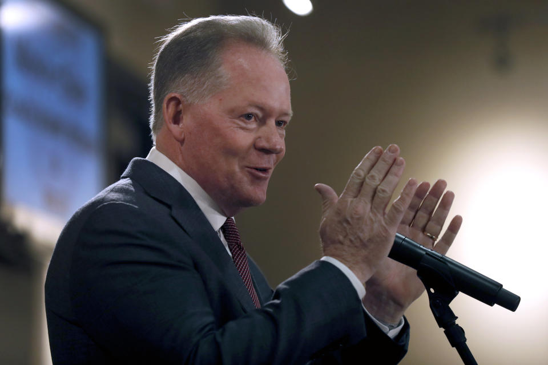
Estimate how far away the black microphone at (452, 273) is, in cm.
322.9
